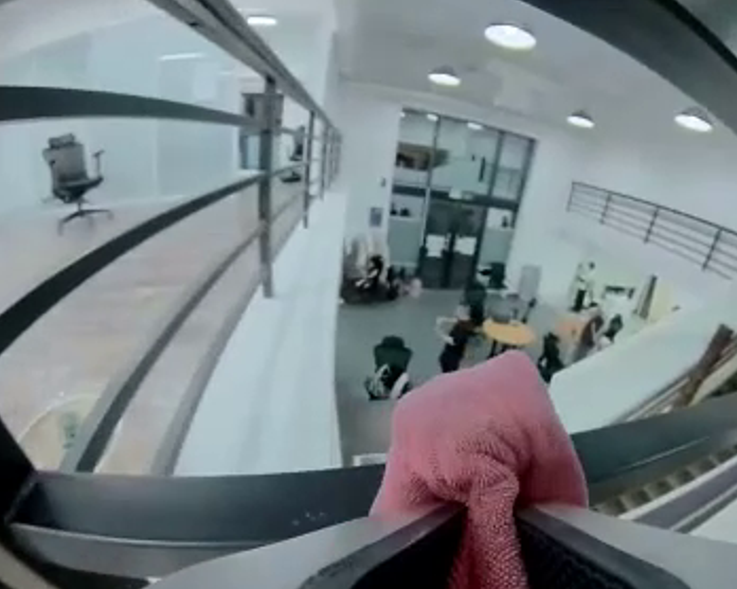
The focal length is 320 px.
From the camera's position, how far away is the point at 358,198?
24.606ft

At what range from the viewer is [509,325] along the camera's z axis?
5667 millimetres

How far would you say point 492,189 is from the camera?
786.7 centimetres

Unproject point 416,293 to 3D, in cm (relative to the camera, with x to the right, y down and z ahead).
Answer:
(120.0, -4.0, 832.7)

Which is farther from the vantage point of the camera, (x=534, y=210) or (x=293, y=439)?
(x=534, y=210)

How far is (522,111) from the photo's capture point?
205.04 inches

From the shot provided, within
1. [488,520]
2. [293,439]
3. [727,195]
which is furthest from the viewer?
[727,195]

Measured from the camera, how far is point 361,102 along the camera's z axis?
669.1 cm

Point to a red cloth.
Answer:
(481, 462)

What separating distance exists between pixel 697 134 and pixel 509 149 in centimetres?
444.7

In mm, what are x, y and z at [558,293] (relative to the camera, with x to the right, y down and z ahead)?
(5762, -176, 8778)

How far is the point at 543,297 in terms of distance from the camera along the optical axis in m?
8.830

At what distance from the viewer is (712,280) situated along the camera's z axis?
3367 millimetres

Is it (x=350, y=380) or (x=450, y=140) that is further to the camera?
(x=450, y=140)

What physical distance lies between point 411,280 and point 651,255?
5675 mm

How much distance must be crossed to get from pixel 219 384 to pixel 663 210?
7.223 m

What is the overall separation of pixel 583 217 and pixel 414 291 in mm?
4804

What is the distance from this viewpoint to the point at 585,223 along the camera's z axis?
680.2 cm
